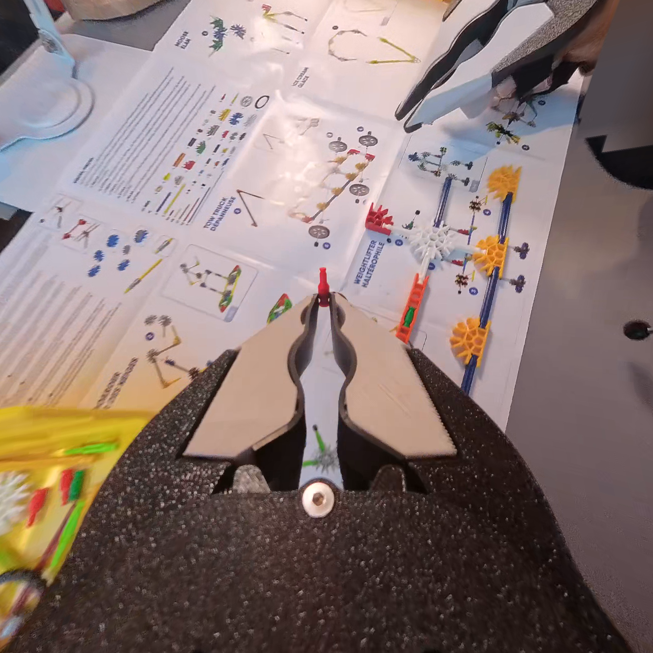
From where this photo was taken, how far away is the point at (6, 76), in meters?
0.31
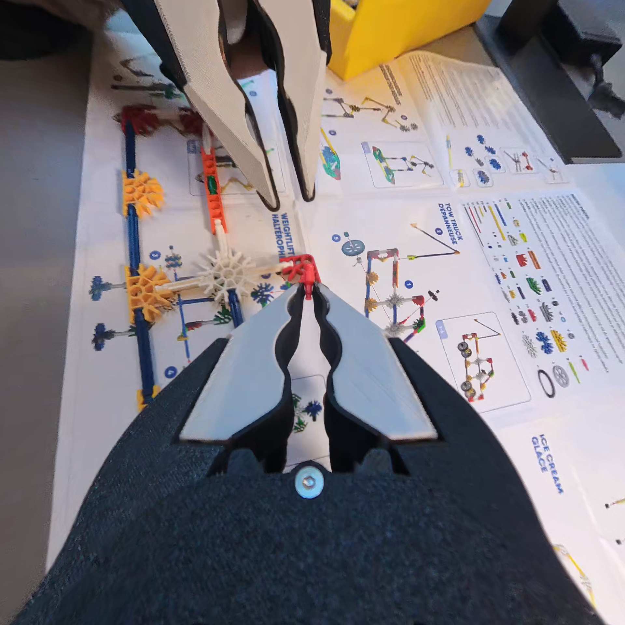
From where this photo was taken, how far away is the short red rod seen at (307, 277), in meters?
0.15
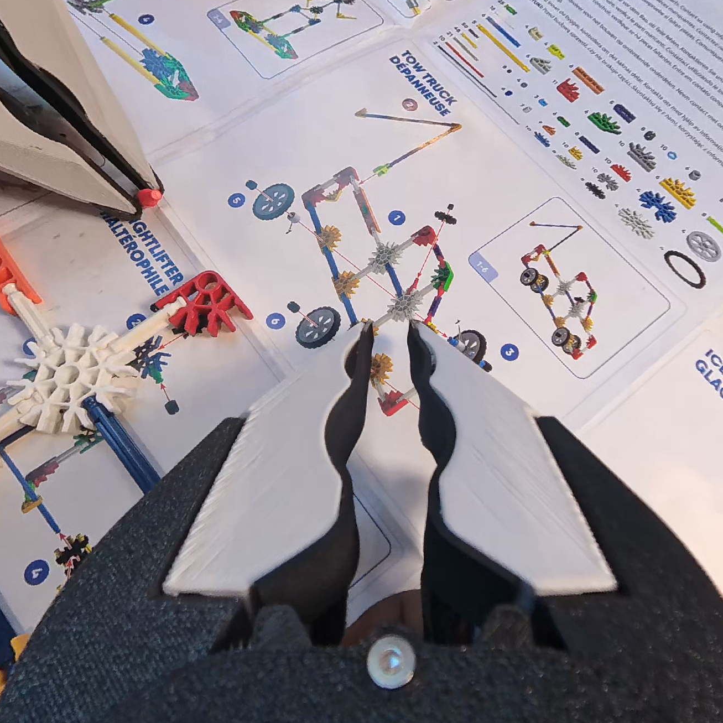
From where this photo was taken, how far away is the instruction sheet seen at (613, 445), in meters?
0.15
